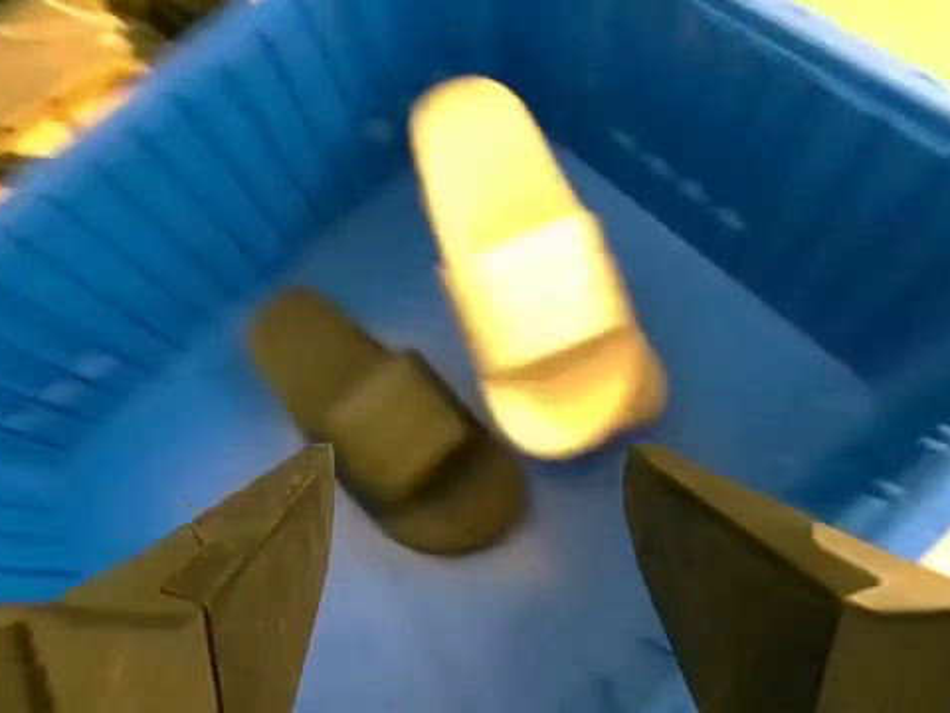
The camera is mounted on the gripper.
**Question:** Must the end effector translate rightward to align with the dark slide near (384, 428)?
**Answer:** No

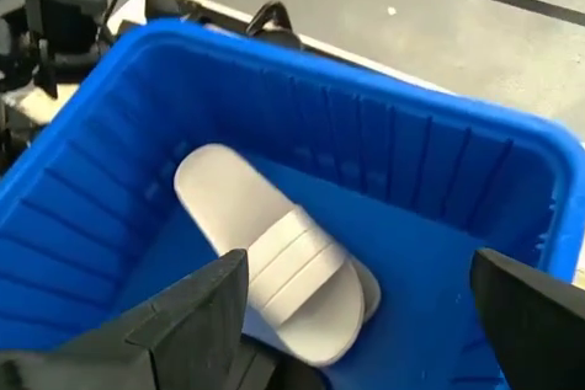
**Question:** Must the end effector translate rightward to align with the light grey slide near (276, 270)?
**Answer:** No

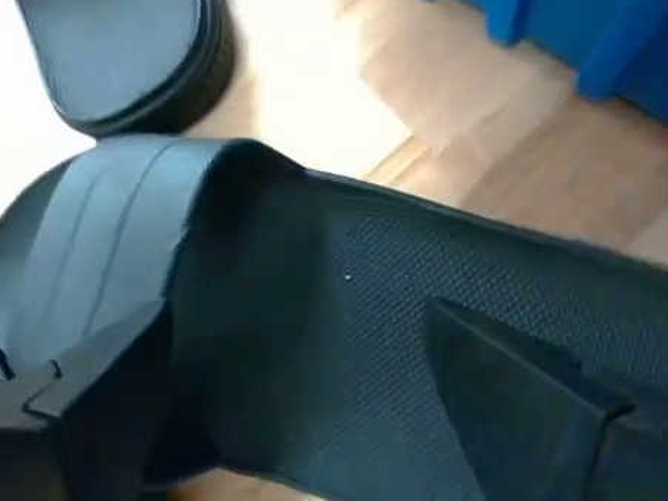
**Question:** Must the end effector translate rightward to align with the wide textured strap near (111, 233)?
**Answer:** No

